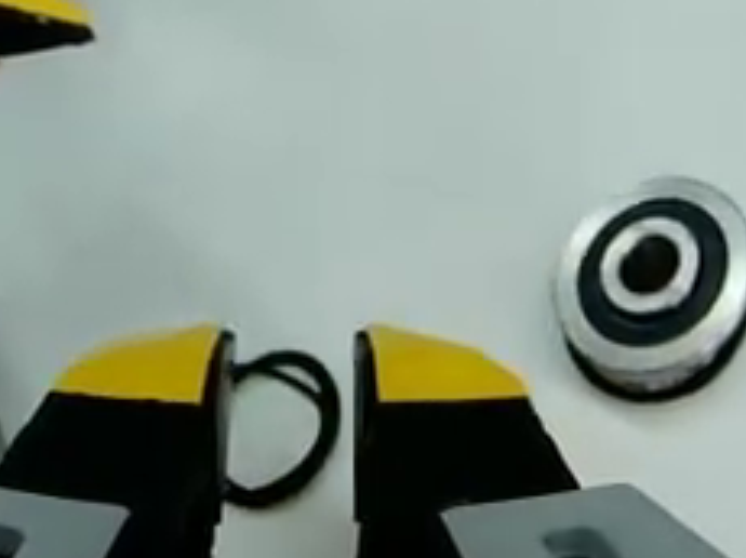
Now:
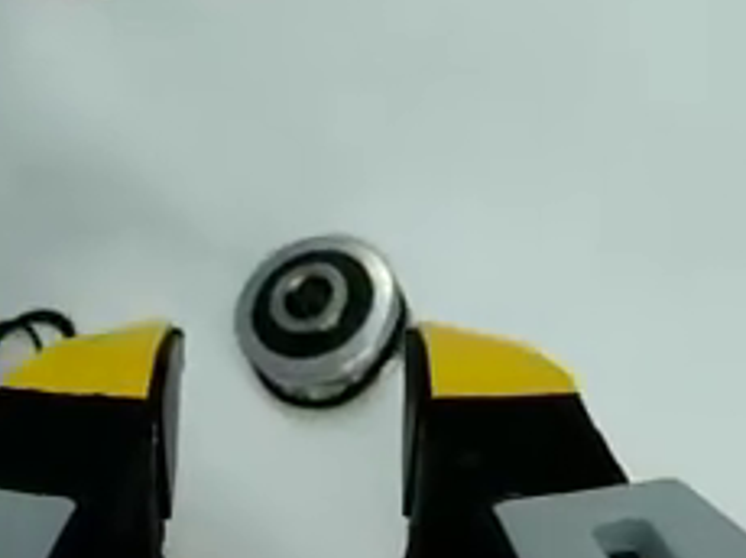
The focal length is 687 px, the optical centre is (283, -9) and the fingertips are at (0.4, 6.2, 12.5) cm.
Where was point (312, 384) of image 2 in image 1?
[648, 372]
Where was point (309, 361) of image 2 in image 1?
[654, 347]
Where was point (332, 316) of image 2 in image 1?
[684, 285]
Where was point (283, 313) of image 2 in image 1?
[619, 287]
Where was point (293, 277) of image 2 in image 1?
[623, 242]
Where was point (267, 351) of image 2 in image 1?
[599, 337]
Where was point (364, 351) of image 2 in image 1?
[721, 325]
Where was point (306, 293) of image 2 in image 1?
[646, 260]
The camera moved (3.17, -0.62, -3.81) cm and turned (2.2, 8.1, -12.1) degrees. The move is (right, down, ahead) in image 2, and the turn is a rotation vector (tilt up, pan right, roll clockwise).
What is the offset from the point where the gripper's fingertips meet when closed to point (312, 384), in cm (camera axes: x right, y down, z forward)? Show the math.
In image 1: (648, 372)
Lens distortion: too large to triangulate
Depth by eye ≈ 14.1 cm
Right of the camera ≈ 0.7 cm
Down from the camera ≈ 9.1 cm
From the fingertips = (right, down, depth) - fingertips = (0.7, 9.1, 14.1) - (0.4, 6.2, 12.5) = (0.3, 2.9, 1.6) cm
Would the fingertips close on that exact spot? no
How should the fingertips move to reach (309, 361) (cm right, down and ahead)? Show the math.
In image 1: (654, 347)
Lens distortion: too large to triangulate
Depth by eye ≈ 14.2 cm
Right of the camera ≈ 0.6 cm
Down from the camera ≈ 8.5 cm
From the fingertips = (right, down, depth) - fingertips = (0.6, 8.5, 14.2) - (0.4, 6.2, 12.5) = (0.2, 2.3, 1.7) cm
Would the fingertips close on that exact spot? no
